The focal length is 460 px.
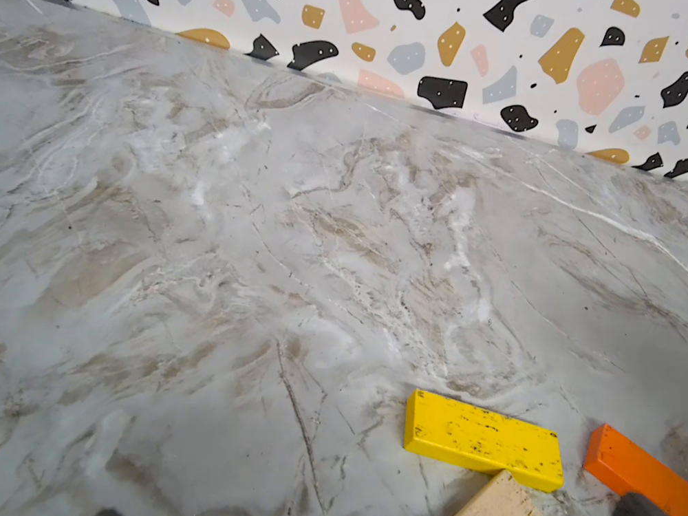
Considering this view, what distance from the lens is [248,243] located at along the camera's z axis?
309 millimetres

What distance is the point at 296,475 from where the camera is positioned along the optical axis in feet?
0.75

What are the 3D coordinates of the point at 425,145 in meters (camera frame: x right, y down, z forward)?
(0.078, -0.100, 0.444)

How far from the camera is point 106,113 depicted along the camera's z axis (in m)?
0.35

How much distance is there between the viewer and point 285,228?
0.33 meters

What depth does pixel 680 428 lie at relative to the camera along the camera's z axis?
0.32 m

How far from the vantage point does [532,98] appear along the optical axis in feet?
1.70

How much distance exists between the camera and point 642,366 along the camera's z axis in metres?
0.34

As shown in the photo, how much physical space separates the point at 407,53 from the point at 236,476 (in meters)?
0.41

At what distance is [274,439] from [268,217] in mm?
148

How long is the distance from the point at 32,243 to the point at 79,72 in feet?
0.55

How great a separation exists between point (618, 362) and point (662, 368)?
4.1cm

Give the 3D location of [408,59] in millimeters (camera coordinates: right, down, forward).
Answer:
(67, -193, 488)

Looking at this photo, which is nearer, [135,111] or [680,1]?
[135,111]

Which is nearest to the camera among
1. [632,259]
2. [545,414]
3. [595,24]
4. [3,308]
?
[3,308]

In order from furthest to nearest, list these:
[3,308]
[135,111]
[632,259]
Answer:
1. [632,259]
2. [135,111]
3. [3,308]

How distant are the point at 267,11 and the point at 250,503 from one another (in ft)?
1.34

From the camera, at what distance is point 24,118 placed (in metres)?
0.32

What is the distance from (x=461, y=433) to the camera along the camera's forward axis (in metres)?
0.25

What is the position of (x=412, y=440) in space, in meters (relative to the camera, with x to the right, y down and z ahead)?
(0.036, 0.091, 0.244)

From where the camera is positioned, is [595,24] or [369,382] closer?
[369,382]

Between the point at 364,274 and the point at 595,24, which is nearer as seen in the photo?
the point at 364,274

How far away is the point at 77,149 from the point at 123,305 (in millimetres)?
126
